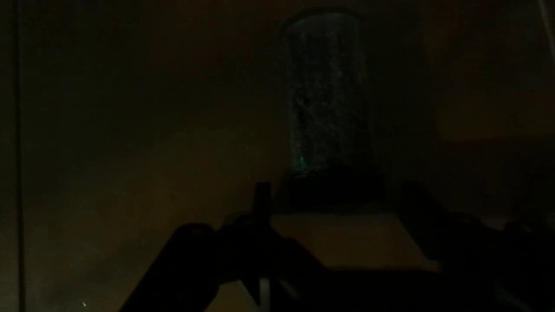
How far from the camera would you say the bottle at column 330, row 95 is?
~14.7 centimeters
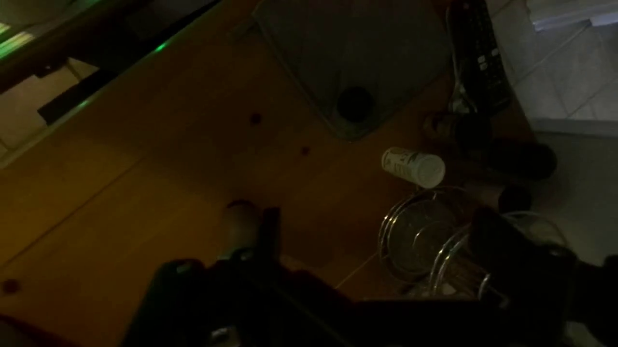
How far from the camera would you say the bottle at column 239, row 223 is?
~40.1 centimeters
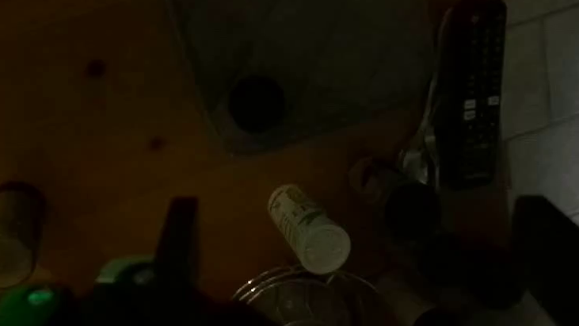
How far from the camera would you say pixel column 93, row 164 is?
~45.7 centimeters
